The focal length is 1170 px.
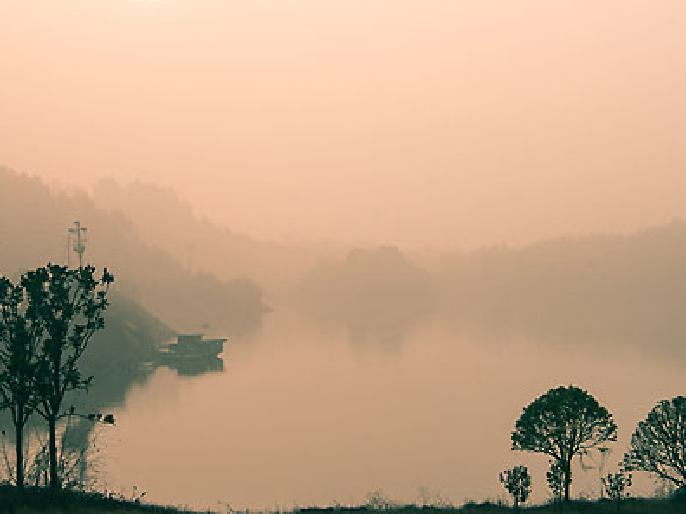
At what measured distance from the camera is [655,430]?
5665 cm

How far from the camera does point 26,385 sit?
53.6 metres

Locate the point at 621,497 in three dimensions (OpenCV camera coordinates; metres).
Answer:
(12.51, 10.85, 54.96)

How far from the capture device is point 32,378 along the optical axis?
53298 millimetres

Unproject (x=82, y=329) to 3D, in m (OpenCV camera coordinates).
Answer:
(-12.49, 3.45, 55.37)

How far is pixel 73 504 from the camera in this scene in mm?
44703

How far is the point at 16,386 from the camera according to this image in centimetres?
5296

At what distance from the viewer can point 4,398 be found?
57.7 m

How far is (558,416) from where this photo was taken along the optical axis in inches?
2111

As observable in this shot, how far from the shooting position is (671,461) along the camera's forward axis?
5647cm

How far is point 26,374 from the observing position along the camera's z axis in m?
53.1
